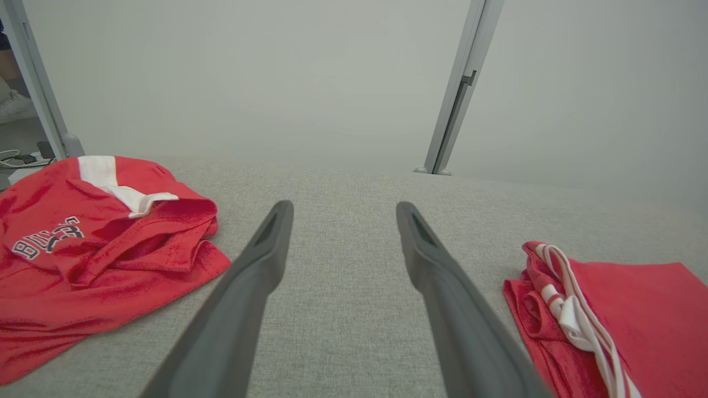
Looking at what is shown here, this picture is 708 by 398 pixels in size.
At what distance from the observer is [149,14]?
0.556 meters

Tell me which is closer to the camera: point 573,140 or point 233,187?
point 233,187

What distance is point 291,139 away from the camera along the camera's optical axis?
0.713 meters

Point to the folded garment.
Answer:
(652, 309)

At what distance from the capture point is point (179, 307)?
197 millimetres

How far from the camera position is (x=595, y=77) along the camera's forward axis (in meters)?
0.624

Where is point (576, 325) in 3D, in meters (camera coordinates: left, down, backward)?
(-0.158, 0.094, -0.184)

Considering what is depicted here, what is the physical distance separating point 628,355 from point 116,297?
35.7 cm

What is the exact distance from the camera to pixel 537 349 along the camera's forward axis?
0.194 metres

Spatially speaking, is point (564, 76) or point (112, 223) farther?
point (564, 76)

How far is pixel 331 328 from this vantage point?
0.650 ft

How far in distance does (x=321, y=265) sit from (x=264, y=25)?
0.561 metres

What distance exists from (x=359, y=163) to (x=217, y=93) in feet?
1.295

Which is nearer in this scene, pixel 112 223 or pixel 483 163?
pixel 112 223

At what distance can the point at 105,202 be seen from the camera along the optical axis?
25.3cm

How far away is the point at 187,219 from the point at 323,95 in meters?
0.491

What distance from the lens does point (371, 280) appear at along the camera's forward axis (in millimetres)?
236

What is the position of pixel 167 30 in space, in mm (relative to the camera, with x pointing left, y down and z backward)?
(401, -352, -573)
